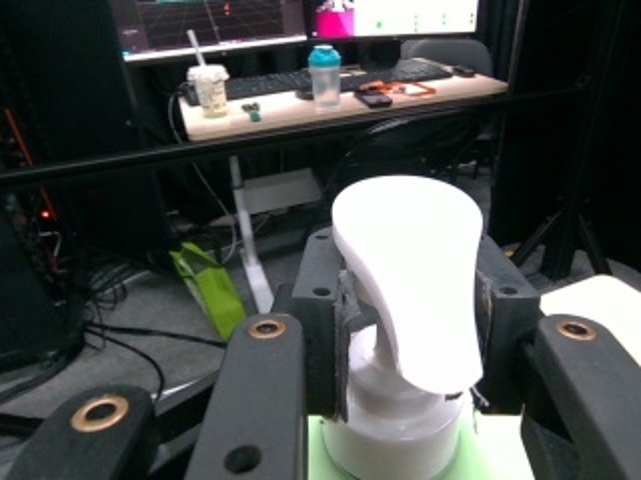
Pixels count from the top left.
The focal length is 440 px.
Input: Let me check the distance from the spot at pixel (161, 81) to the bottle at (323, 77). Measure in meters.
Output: 0.630 m
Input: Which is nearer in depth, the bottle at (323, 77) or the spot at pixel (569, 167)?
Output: The bottle at (323, 77)
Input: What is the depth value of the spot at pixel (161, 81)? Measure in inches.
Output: 59.3 in
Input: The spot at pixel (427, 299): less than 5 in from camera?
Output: Yes
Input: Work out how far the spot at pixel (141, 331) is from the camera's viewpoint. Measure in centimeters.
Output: 159.0 cm
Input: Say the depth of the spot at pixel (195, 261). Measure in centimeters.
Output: 141.8 cm
